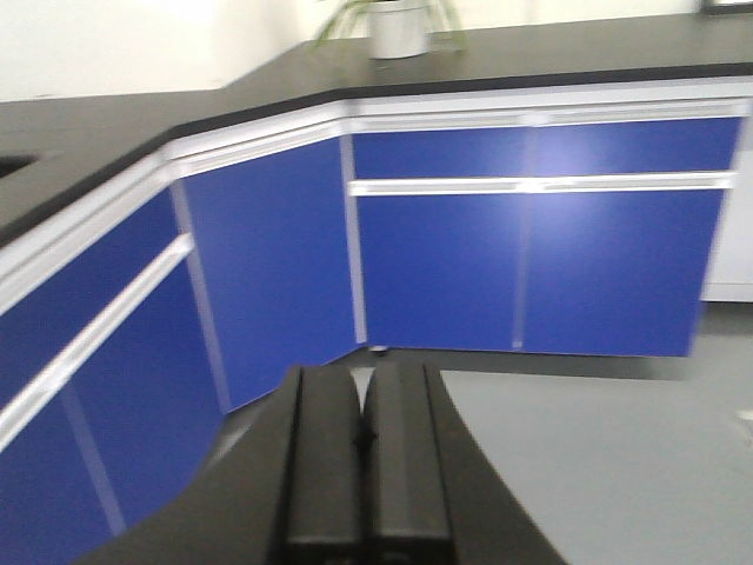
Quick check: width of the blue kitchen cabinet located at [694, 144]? roughly 4.0 inches
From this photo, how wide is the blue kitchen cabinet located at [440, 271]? roughly 13.9 inches
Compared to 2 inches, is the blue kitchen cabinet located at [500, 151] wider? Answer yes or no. yes
